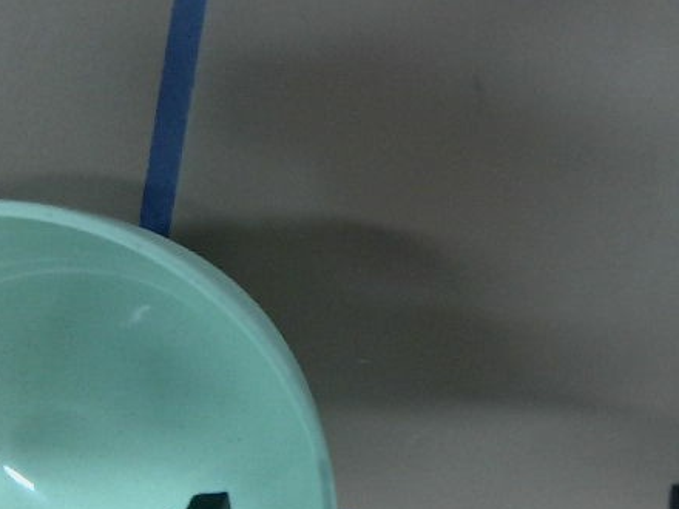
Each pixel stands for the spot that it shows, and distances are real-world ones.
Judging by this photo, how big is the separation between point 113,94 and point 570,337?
0.542 ft

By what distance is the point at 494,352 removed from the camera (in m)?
0.237

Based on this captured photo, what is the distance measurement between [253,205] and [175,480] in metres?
0.091

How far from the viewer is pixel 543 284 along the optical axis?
231mm

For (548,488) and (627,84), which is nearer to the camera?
(627,84)

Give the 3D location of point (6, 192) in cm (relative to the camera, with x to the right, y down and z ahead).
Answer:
(-10.5, -2.0, 23.8)

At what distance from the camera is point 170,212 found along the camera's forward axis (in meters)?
0.236

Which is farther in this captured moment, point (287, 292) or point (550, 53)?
point (287, 292)

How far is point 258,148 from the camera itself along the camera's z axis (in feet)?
0.754

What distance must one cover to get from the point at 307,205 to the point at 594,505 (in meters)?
0.142

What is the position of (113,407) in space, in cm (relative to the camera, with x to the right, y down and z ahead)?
(-7.0, 4.8, 23.3)

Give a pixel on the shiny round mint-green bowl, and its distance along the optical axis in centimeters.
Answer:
(62, 415), 23.5 centimeters

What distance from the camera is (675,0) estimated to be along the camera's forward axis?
0.684 feet

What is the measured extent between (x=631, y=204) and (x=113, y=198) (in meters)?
0.165

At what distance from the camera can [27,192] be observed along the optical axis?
238mm

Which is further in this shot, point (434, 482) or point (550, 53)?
point (434, 482)

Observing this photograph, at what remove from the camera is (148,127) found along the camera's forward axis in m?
0.232

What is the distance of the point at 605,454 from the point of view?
24.0 centimetres
